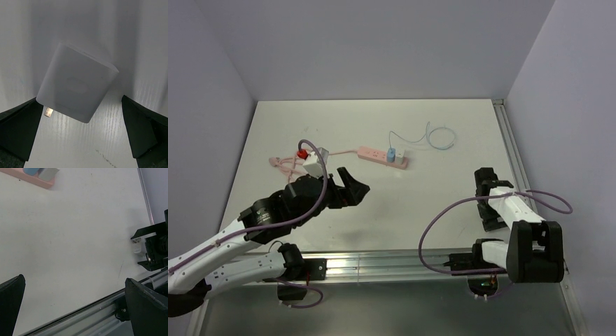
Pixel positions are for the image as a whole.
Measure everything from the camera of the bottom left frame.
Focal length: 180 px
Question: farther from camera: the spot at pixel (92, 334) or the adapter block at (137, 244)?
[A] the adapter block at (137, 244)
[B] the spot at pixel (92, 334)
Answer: [A]

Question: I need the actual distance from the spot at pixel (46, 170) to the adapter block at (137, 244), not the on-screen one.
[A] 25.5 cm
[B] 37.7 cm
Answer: [B]

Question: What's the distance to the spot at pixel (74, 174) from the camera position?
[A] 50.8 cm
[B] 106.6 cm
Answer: [A]

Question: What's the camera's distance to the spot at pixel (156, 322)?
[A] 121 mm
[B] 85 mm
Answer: [B]

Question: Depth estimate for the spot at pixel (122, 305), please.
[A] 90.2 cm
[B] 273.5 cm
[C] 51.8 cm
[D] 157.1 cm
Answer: [C]

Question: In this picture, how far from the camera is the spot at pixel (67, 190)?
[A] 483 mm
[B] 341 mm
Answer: [A]

